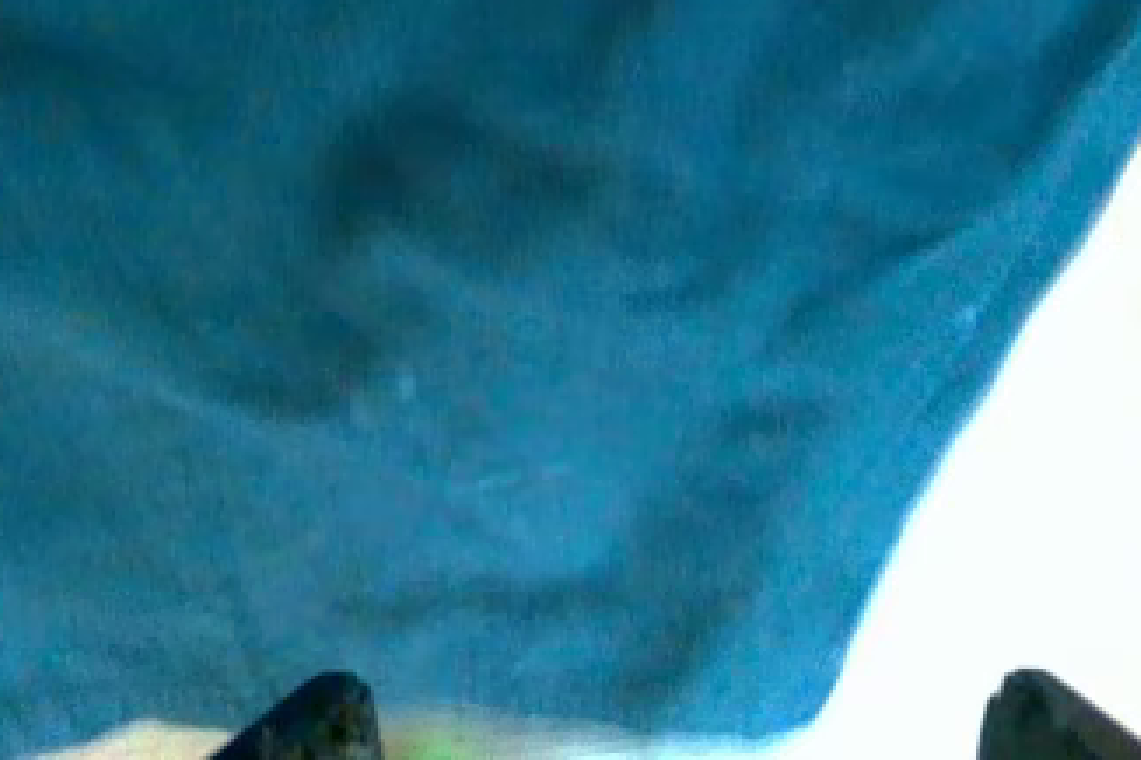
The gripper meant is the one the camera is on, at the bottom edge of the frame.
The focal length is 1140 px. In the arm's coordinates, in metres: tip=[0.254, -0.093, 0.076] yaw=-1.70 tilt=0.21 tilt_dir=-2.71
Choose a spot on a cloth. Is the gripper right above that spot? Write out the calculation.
Cloth: pixel (344, 145)
Spot straight below the gripper: (613, 216)
Gap right in the picture: about -0.036 m
Gap up in the picture: about 0.012 m
Picture right, in the arm's axes = (cos(yaw), sin(yaw)) = (cos(-1.70), sin(-1.70)) = (-0.129, -0.992)
Picture up, in the arm's axes = (-sin(yaw), cos(yaw)) = (0.992, -0.129)
Move = gap right * picture right + gap up * picture up = -0.036 * (-0.129, -0.992) + 0.012 * (0.992, -0.129) = (0.017, 0.034) m
New position = tip + move = (0.254, -0.093) + (0.017, 0.034) = (0.271, -0.059) m
Length of the move = sqrt(0.017^2 + 0.034^2) = 0.038 m
Lined up (within 0.02 m)? 0.038 >= 0.02, so no
